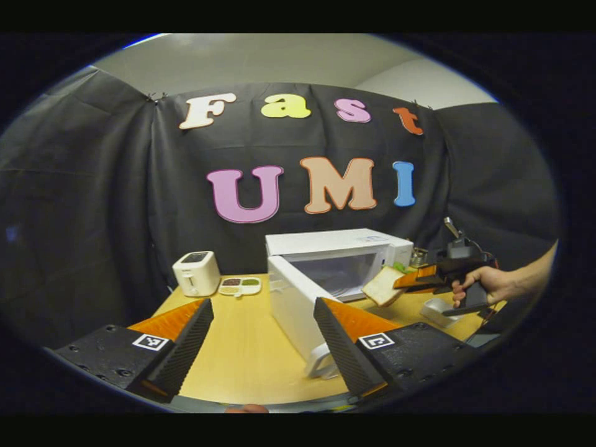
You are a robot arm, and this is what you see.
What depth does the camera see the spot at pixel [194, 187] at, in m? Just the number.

0.736

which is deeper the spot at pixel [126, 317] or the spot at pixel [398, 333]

spot at pixel [126, 317]

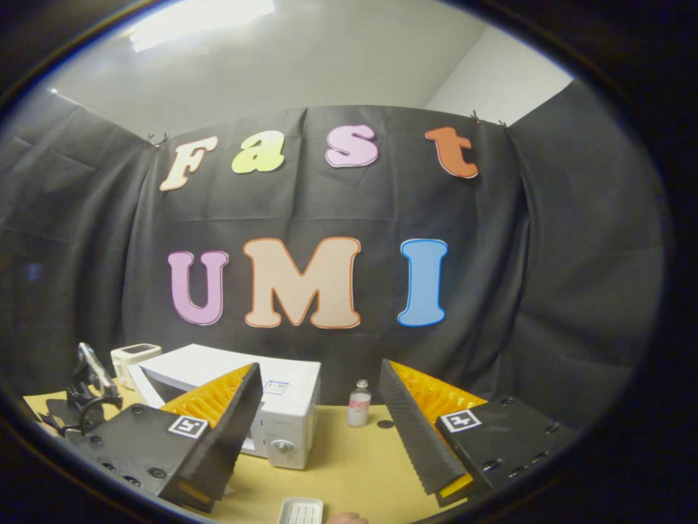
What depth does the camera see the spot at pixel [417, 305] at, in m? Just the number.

0.682

